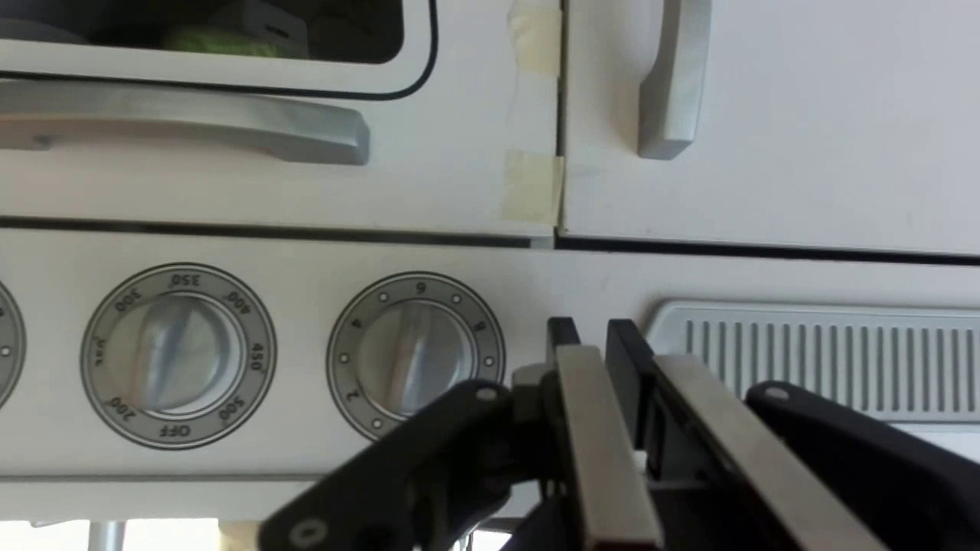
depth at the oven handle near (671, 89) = 6.7 inches.
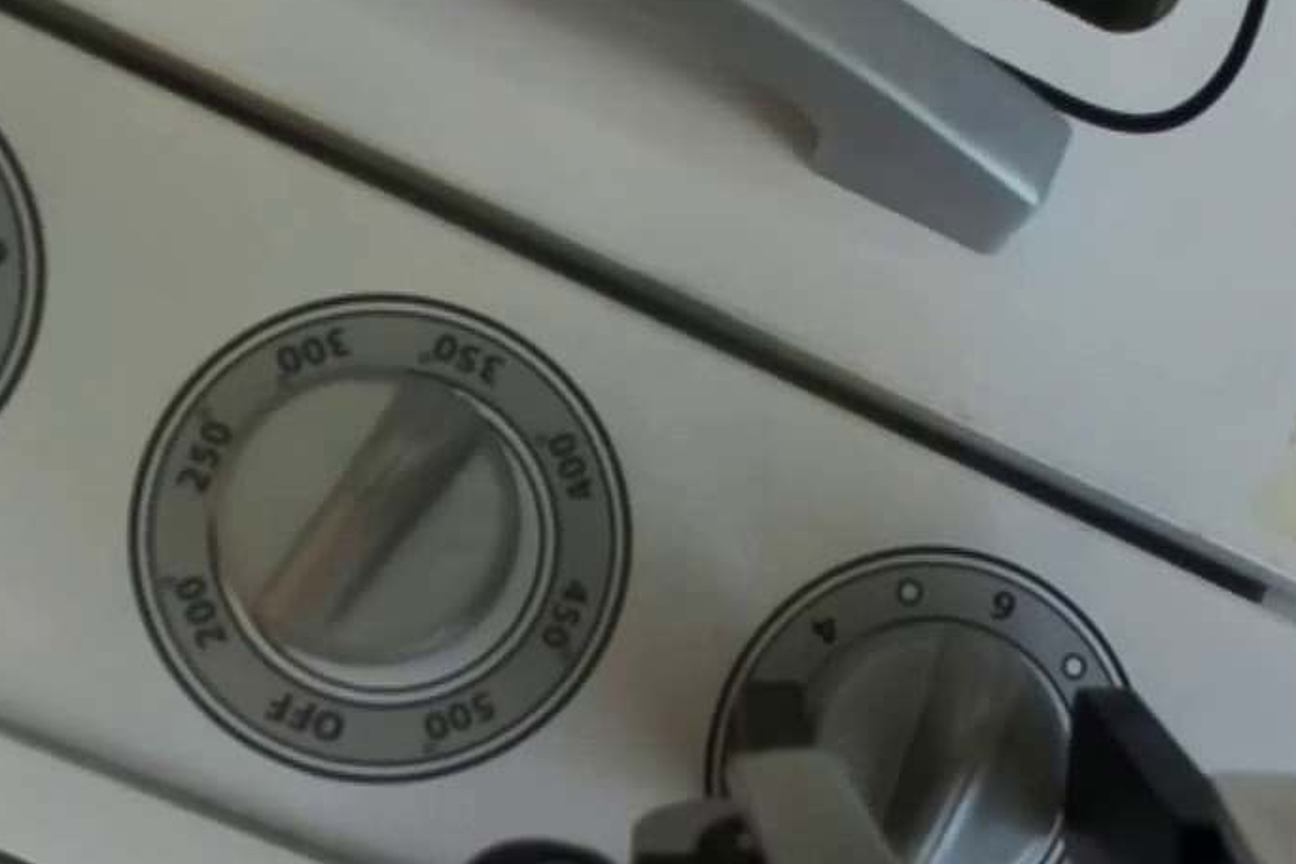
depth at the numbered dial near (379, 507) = 5.9 inches.
